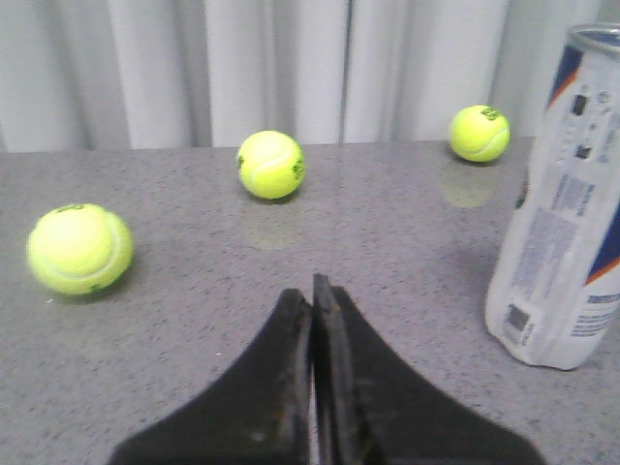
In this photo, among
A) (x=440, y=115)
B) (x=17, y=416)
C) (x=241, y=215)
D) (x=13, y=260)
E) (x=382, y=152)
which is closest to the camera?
(x=17, y=416)

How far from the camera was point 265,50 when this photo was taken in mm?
547

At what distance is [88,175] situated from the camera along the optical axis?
1.660ft

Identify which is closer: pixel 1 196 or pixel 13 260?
pixel 13 260

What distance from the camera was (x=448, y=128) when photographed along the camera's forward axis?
2.091 feet

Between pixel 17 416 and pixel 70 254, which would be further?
pixel 70 254

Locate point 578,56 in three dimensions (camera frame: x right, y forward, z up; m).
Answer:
(0.130, 0.232, 0.075)

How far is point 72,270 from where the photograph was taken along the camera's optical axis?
1.068ft

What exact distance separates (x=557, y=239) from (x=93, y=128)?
1.672ft

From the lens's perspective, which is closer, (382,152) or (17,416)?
(17,416)

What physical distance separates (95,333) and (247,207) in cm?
18.5

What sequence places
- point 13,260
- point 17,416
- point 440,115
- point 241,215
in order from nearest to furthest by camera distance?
point 17,416 < point 13,260 < point 241,215 < point 440,115

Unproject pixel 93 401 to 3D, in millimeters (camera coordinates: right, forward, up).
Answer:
(-130, 286, -114)

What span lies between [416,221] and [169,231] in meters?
0.232

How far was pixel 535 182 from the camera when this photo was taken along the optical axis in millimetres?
270

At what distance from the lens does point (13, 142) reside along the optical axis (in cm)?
54.0

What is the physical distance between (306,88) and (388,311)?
316 mm

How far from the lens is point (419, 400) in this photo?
0.229 feet

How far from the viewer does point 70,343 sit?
0.320 meters

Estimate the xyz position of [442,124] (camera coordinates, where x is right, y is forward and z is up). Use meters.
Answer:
(0.175, 0.635, 0.115)

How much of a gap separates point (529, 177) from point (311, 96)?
13.72 inches

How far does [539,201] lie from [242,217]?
0.267 m

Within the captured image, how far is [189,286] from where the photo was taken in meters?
0.371
